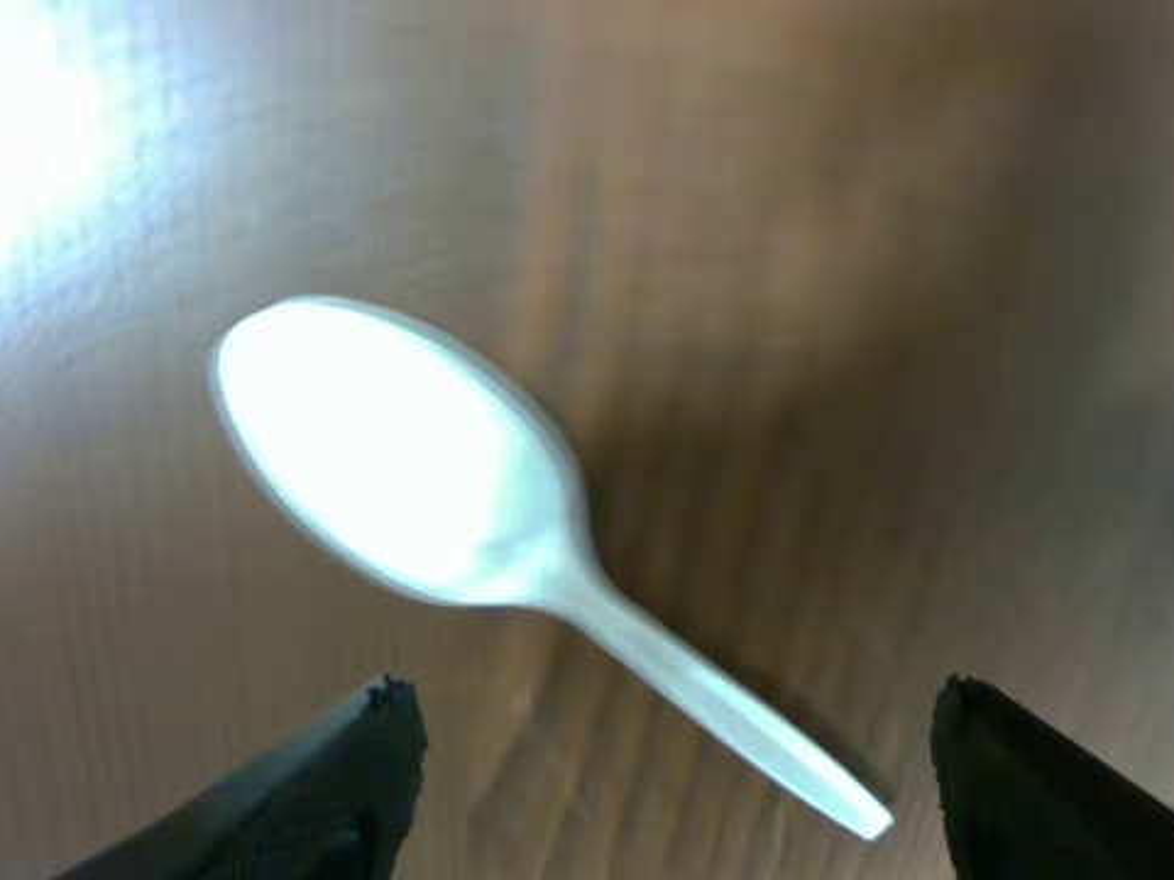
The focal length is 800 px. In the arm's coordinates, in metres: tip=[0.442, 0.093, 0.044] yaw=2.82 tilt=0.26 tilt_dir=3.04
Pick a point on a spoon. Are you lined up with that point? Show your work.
Spoon: pixel (404, 451)
Spot straight below the gripper: (590, 515)
Error right in the image ≈ -0.031 m
Error up in the image ≈ 0.016 m
Image right, in the arm's axes = (cos(yaw), sin(yaw)) = (cos(2.82), sin(2.82)) = (-0.949, 0.316)
Image up, in the arm's axes = (-sin(yaw), cos(yaw)) = (-0.316, -0.949)
Move = error right × image right + error up × image up = -0.031 × (-0.949, 0.316) + 0.016 × (-0.316, -0.949) = (0.024, -0.025) m
New position = tip + move = (0.442, 0.093) + (0.024, -0.025) = (0.466, 0.068) m
Length of the move = √(0.024² + (-0.025)²) = 0.035 m
Lined up (within 0.02 m)? 0.035 ≥ 0.02, so no
